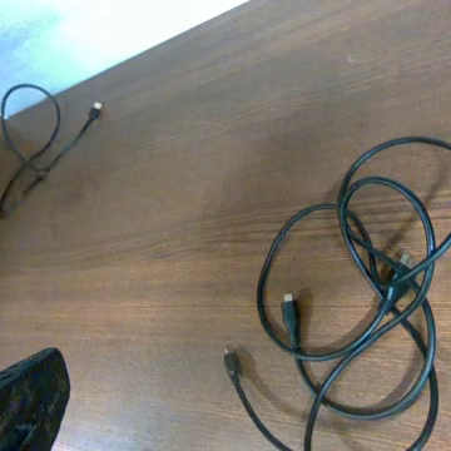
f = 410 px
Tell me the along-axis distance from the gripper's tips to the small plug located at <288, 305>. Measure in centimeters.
It's 23.8 centimeters.
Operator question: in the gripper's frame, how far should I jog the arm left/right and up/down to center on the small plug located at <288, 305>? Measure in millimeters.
You'd move 18 millimeters to the right and 152 millimeters down.
